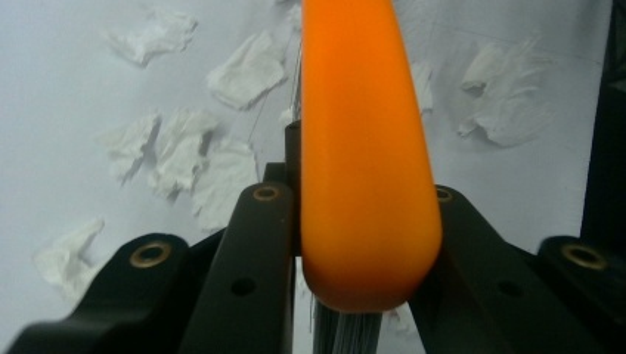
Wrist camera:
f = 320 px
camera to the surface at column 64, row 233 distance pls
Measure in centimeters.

19.7 cm

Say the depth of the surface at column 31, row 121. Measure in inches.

8.7 in

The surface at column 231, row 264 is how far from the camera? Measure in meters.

0.060 m

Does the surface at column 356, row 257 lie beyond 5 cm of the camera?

Yes

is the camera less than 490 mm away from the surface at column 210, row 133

Yes

